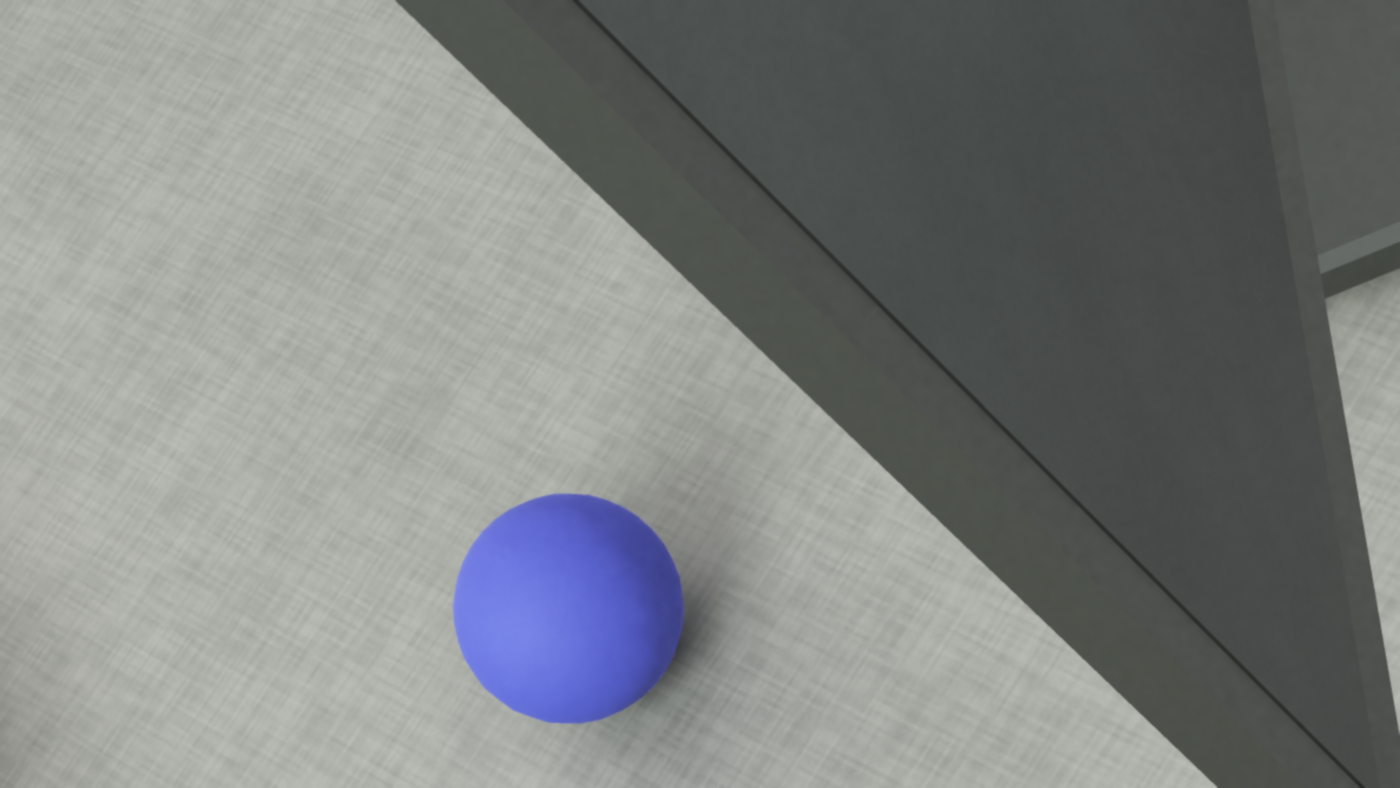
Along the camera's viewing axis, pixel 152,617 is 906 millimeters out.
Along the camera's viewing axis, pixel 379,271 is 919 millimeters out.
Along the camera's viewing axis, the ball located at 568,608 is 808 millimeters out.
